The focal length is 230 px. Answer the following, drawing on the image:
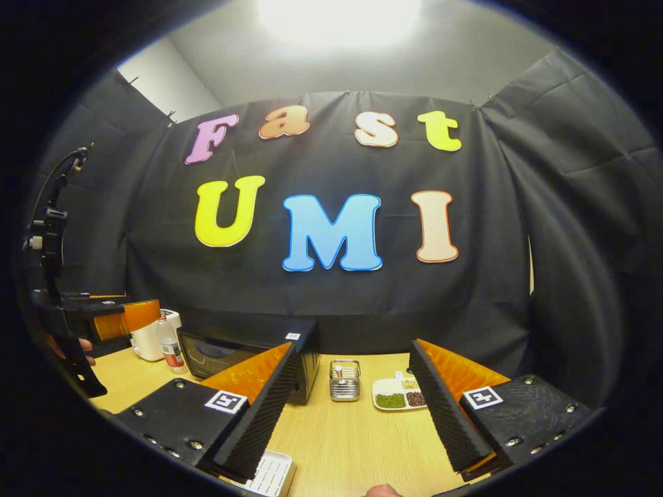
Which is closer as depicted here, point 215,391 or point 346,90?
point 215,391

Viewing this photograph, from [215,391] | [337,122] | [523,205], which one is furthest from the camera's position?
[337,122]

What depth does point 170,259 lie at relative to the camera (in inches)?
30.41

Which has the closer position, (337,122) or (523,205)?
(523,205)

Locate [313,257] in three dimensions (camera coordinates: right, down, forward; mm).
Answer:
(-61, 34, 764)

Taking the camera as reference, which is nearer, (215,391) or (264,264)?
(215,391)

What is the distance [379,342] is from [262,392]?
71.9 centimetres

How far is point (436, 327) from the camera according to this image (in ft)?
2.25

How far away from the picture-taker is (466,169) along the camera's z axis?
2.484 feet

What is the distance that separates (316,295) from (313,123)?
824mm

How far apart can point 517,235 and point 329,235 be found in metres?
0.76

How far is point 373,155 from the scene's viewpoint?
2.631ft

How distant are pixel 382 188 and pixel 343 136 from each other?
32.0 centimetres

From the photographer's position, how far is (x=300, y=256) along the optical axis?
2.510ft

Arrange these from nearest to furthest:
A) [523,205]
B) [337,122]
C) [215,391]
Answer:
[215,391] < [523,205] < [337,122]

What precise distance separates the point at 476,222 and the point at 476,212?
0.04 m

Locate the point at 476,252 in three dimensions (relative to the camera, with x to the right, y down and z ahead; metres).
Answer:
(0.544, 0.017, 0.707)

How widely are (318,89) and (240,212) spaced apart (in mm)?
952

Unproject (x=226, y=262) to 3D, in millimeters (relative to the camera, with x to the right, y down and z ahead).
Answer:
(-401, 59, 781)

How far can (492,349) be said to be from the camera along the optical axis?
2.010ft

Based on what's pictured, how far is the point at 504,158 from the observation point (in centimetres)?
69.0

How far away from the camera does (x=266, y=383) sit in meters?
0.09

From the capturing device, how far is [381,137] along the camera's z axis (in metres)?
0.81
